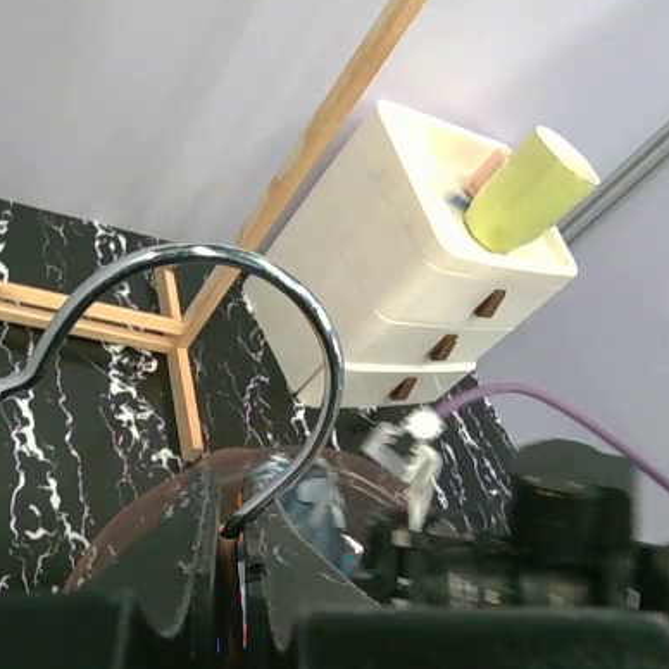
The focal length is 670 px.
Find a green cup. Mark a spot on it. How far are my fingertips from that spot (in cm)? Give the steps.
Where the fingertips would meet: pixel (236, 483), depth ~ 14.9 cm
Green cup: pixel (547, 175), depth ~ 63.3 cm
Forward = object depth - fingertip depth = 63.3 - 14.9 = 48.4 cm
Right of the fingertips ~ 28.8 cm
Down from the fingertips ~ -22.9 cm
Straight-line distance = sqrt(forward**2 + right**2 + down**2) = sqrt(48.4**2 + 28.8**2 + (-22.9)**2) = 60.8 cm
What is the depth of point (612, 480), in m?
0.353
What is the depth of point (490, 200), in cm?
68.1
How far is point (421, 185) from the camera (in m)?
0.664
